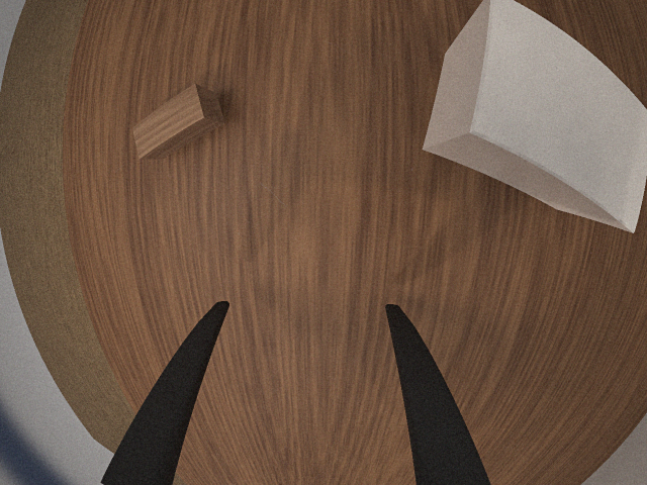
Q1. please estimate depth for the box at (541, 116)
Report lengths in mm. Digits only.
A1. 49

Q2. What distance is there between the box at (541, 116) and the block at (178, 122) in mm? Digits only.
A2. 136

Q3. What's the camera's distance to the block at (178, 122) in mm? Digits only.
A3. 100

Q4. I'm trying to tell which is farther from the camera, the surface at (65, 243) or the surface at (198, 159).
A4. surface at (65, 243)

